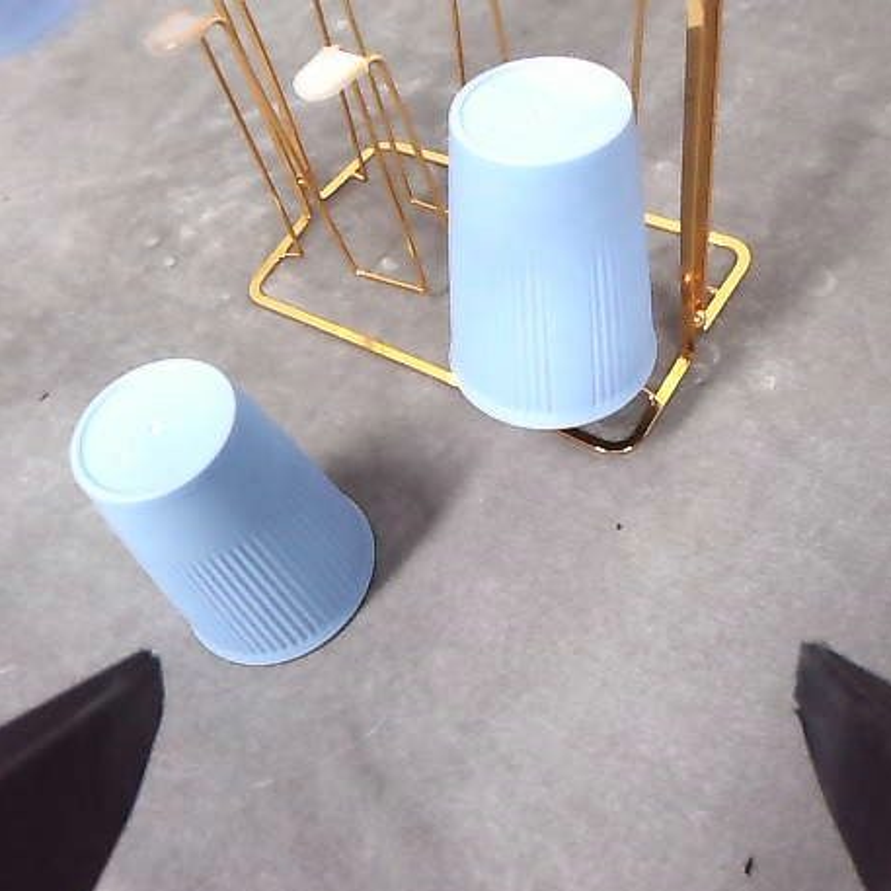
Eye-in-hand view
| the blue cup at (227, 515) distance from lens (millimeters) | 280 |
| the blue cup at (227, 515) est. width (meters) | 0.065 |
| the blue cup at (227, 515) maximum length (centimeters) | 12.4 |
